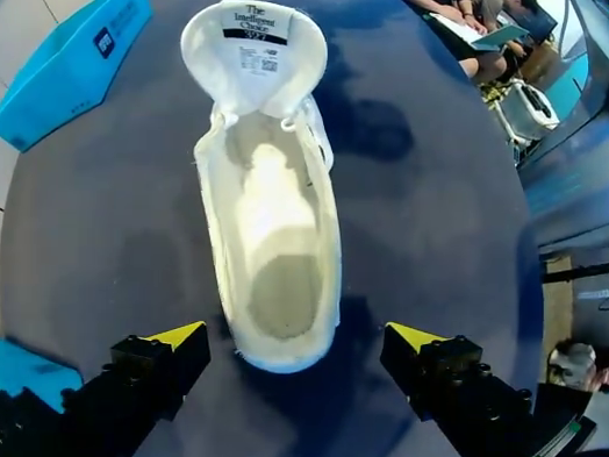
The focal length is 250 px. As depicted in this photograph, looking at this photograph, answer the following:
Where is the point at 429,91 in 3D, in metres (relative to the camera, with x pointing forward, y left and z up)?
(0.288, -0.185, 0.203)

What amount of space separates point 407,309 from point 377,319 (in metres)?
0.032

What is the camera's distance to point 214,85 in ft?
0.392

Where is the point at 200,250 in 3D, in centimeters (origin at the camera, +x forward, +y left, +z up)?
(21.8, 9.9, -2.1)

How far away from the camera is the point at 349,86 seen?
0.277 meters

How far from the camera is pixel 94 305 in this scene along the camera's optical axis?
0.195 m

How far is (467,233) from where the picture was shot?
0.236 meters

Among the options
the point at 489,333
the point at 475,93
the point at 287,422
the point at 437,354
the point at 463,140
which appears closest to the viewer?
the point at 437,354

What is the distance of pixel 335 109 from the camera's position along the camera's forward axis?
0.265m

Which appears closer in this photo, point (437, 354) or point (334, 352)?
point (437, 354)

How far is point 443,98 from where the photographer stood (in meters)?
0.287

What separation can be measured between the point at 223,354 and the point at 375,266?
16.4cm

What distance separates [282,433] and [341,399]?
0.224ft

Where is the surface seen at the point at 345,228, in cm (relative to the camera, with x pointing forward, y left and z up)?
(23.0, -3.9, 0.0)

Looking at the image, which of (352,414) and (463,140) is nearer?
(352,414)

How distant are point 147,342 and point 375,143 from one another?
0.883ft

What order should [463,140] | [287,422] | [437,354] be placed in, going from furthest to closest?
[463,140] → [287,422] → [437,354]

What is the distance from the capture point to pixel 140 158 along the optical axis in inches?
9.47

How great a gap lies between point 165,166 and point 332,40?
31.4cm

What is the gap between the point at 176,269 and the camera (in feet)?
0.697

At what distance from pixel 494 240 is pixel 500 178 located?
0.096 m

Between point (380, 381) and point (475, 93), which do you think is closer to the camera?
point (380, 381)

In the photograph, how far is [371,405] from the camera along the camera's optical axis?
0.619 ft
